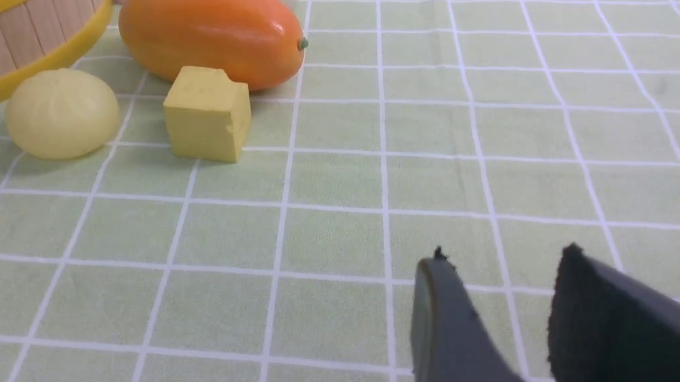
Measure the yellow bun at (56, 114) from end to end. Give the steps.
Real size: about 5.6 cm
Opposite edges: (6, 121), (118, 107)
Apparent size = sqrt((118 - 6)^2 + (121 - 107)^2) = 113 px
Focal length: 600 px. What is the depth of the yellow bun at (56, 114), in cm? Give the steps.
Depth = focal length * real size / apparent size = 600 * 5.6 / 113 = 29.7 cm
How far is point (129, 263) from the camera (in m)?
0.273
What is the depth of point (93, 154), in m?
0.326
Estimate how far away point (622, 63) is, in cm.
33.5
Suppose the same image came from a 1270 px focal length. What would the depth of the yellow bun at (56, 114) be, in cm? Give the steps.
Depth = focal length * real size / apparent size = 1270 * 5.6 / 113 = 62.9 cm
